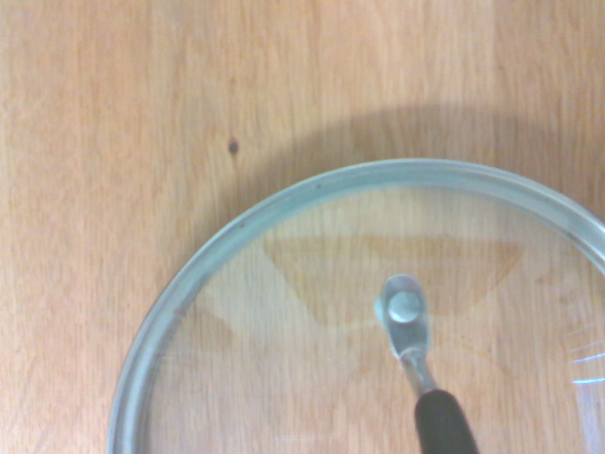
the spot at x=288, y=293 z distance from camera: 18 cm.
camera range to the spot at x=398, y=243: 18 cm.
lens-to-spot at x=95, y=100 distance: 17 cm.
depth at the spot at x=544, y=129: 18 cm.
